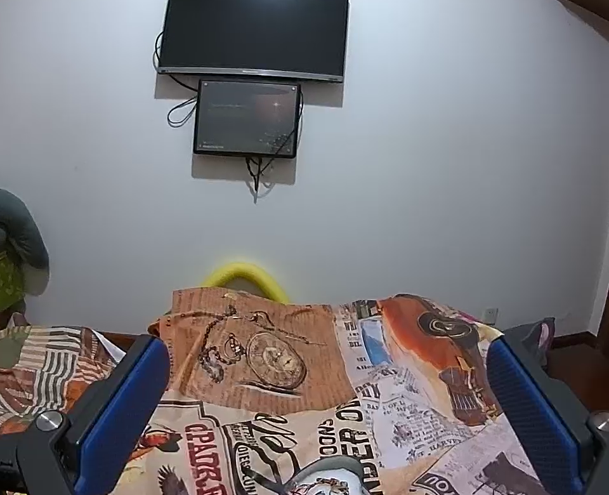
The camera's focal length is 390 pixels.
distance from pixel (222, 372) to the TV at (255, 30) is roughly 126 centimetres
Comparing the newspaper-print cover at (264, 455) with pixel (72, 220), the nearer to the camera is the newspaper-print cover at (264, 455).
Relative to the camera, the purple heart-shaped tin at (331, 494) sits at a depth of 37 centimetres.
